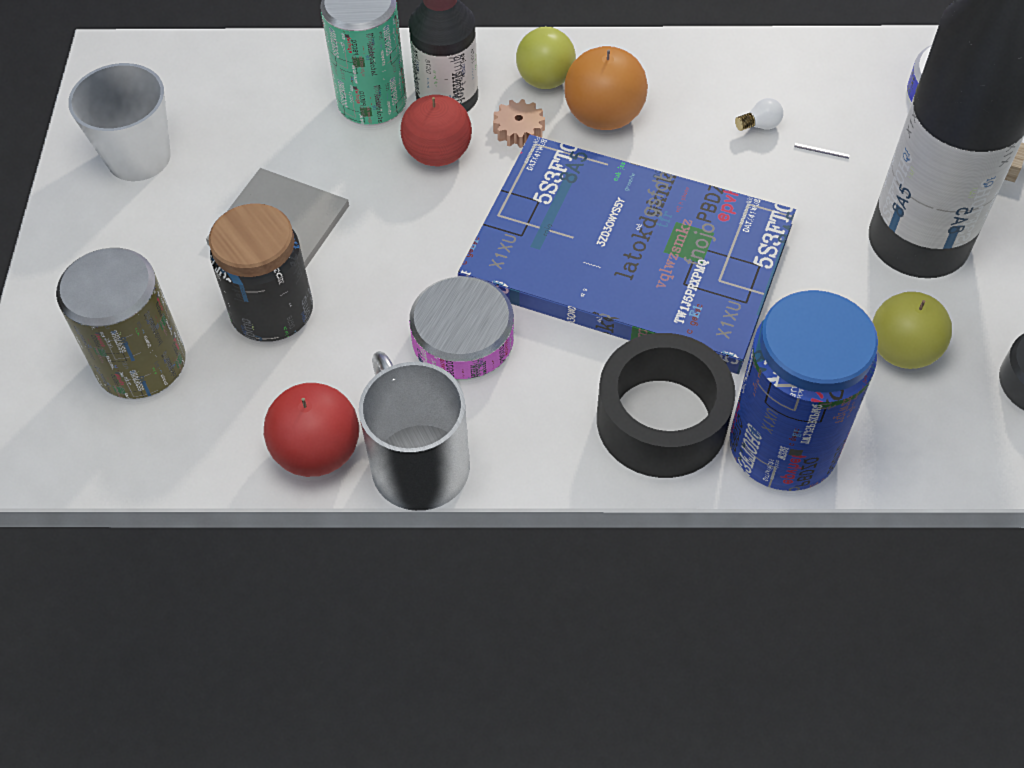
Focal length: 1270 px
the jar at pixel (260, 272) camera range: 98.2 centimeters
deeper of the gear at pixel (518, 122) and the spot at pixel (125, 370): the gear at pixel (518, 122)
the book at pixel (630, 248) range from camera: 108.3 centimeters
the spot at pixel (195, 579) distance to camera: 173.2 centimeters
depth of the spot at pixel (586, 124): 116.5 centimeters
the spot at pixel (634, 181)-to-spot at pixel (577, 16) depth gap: 120.9 centimeters
